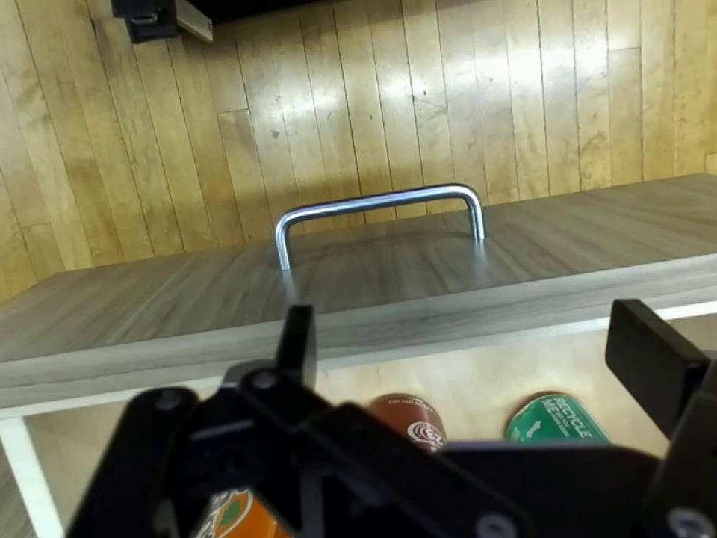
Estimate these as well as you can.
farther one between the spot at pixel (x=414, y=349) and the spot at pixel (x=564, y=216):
the spot at pixel (x=564, y=216)
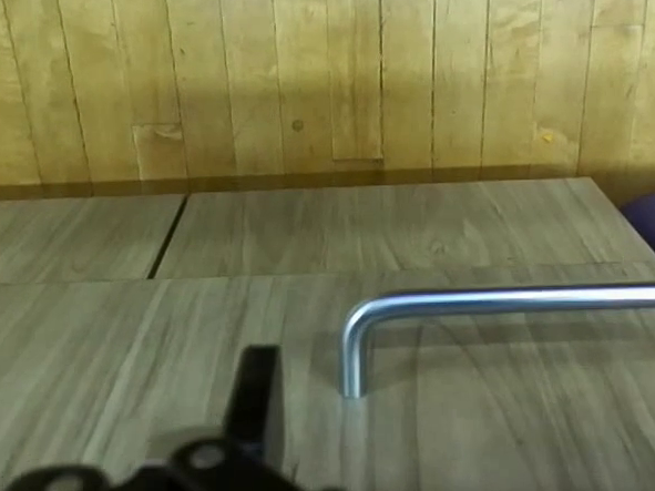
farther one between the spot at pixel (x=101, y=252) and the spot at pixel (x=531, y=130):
the spot at pixel (x=531, y=130)
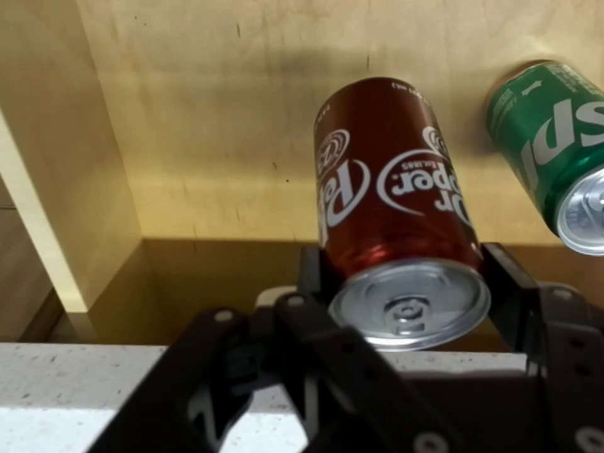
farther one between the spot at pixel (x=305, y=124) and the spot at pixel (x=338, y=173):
the spot at pixel (x=305, y=124)
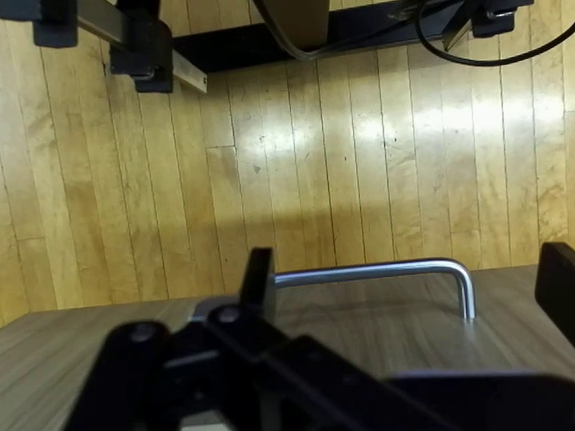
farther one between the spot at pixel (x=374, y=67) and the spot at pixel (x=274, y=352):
the spot at pixel (x=374, y=67)
